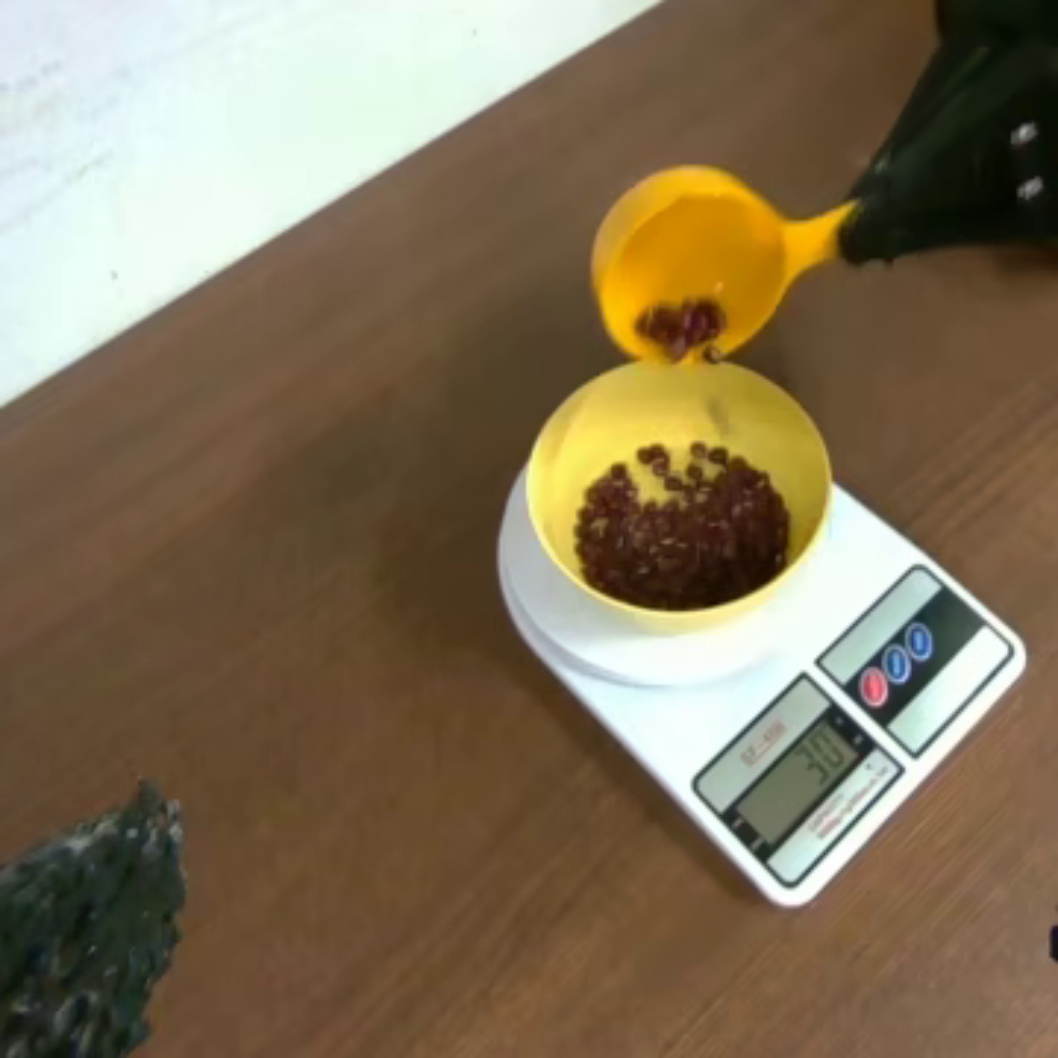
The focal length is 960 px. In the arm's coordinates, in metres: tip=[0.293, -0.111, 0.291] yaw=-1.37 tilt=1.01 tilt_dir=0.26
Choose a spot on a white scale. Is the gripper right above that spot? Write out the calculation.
White scale: pixel (794, 709)
Spot straight below the gripper: (713, 1044)
Offset right in the picture ≈ 0.039 m
Offset up in the picture ≈ 0.121 m
Picture right, in the arm's axes = (cos(yaw), sin(yaw)) = (cos(-1.37), sin(-1.37)) = (0.199, -0.980)
Picture up, in the arm's axes = (-sin(yaw), cos(yaw)) = (0.980, 0.199)
Move = offset right · picture right + offset up · picture up = 0.039 · (0.199, -0.980) + 0.121 · (0.980, 0.199) = (0.126, -0.014) m
Target = tip + move = (0.293, -0.111) + (0.126, -0.014) = (0.419, -0.125) m
Length of the move = √(0.126² + (-0.014)²) = 0.127 m
Lined up (within 0.02 m)? 0.127 ≥ 0.02, so no
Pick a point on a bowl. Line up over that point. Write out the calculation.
Bowl: pixel (645, 407)
Spot straight below the gripper: (713, 1044)
Offset right in the picture ≈ -0.019 m
Offset up in the picture ≈ 0.244 m
Picture right, in the arm's axes = (cos(yaw), sin(yaw)) = (cos(-1.37), sin(-1.37)) = (0.199, -0.980)
Picture up, in the arm's axes = (-sin(yaw), cos(yaw)) = (0.980, 0.199)
Move = offset right · picture right + offset up · picture up = -0.019 · (0.199, -0.980) + 0.244 · (0.980, 0.199) = (0.235, 0.067) m
Target = tip + move = (0.293, -0.111) + (0.235, 0.067) = (0.528, -0.044) m
Length of the move = √(0.235² + 0.067²) = 0.244 m
Already lined up (within 0.02 m)? 0.244 ≥ 0.02, so no
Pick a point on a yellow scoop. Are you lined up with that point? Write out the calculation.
Yellow scoop: pixel (697, 239)
Spot straight below the gripper: (713, 1044)
Offset right in the picture ≈ 0.008 m
Offset up in the picture ≈ 0.217 m
Picture right, in the arm's axes = (cos(yaw), sin(yaw)) = (cos(-1.37), sin(-1.37)) = (0.199, -0.980)
Picture up, in the arm's axes = (-sin(yaw), cos(yaw)) = (0.980, 0.199)
Move = offset right · picture right + offset up · picture up = 0.008 · (0.199, -0.980) + 0.217 · (0.980, 0.199) = (0.214, 0.035) m
Target = tip + move = (0.293, -0.111) + (0.214, 0.035) = (0.507, -0.076) m
Length of the move = √(0.214² + 0.035²) = 0.217 m
Lined up (within 0.02 m)? 0.217 ≥ 0.02, so no
